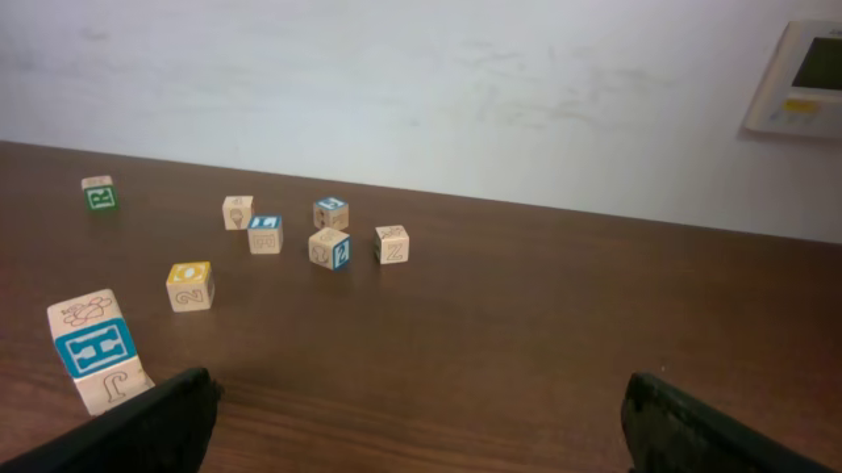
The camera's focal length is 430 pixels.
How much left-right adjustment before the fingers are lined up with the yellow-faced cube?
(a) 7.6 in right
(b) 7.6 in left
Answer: b
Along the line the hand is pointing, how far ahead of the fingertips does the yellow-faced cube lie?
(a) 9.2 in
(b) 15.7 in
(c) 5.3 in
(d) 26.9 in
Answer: a
